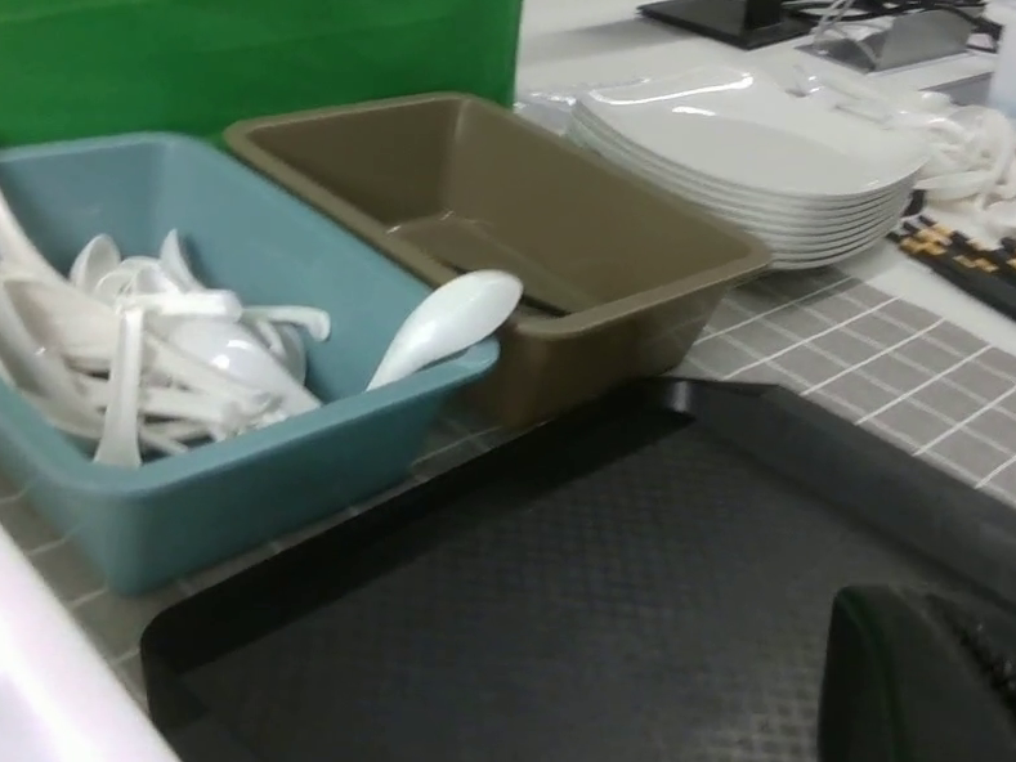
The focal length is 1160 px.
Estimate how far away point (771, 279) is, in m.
0.880
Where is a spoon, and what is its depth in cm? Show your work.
Position in the image: (461, 313)
Opposite edges: (383, 357), (518, 280)
Size in the image = √((518 - 383)² + (357 - 280)²) = 155 px
Actual size ≈ 7.7 cm
Distance = focal length × actual size / size in the image = 1160 × 7.7 / 155 = 57.6 cm
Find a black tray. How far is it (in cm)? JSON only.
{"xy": [536, 644], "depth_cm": 51.1}
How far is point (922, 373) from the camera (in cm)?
78.8
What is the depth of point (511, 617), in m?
0.523
